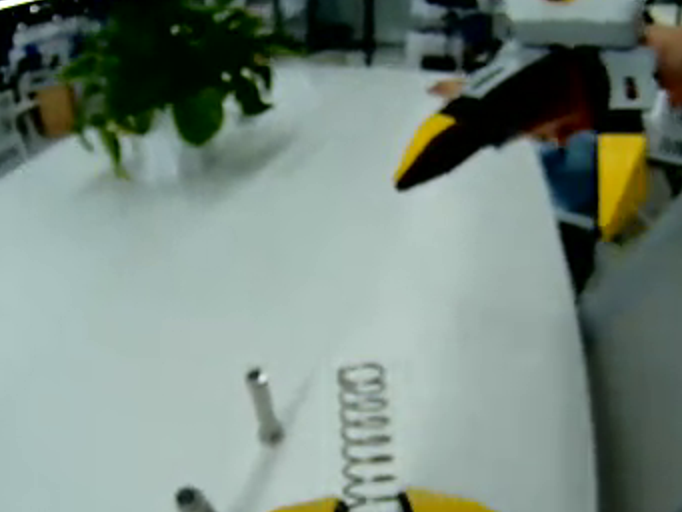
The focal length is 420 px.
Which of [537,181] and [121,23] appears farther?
[537,181]

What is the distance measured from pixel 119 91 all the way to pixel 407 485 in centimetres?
59.4

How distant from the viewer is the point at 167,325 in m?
0.347

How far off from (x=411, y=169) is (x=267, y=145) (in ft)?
1.942

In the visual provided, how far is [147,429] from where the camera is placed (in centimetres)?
25.6

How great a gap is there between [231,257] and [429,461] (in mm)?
291

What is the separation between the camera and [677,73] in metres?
0.189

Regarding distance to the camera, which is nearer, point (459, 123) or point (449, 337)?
point (459, 123)

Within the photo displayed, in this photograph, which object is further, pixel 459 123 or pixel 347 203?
pixel 347 203

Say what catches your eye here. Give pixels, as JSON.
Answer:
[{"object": "spring", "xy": [367, 433]}]

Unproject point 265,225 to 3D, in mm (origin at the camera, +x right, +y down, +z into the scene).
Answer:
(-89, -37, 493)

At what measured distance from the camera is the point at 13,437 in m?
0.236

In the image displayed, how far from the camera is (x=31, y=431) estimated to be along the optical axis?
0.243 meters

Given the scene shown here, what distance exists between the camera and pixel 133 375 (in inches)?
11.77

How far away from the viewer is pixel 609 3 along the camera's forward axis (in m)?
0.159

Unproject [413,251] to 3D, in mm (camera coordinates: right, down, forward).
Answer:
(75, -6, 440)

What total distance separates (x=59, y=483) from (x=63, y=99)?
13.586 feet

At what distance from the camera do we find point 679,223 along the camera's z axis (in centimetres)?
26.6
